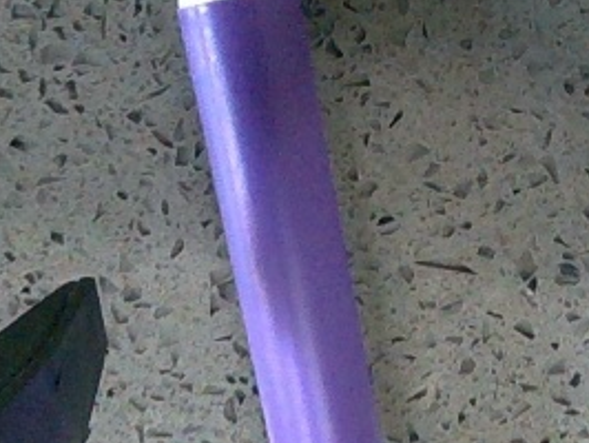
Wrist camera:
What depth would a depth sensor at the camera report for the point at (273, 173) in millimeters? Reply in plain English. Close to 114 mm.
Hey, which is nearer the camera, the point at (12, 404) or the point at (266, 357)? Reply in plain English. The point at (12, 404) sits closer.
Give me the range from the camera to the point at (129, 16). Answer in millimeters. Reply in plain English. 122 mm or so.
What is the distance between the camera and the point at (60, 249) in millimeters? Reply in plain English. It's 130 mm away.
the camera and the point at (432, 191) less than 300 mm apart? Yep
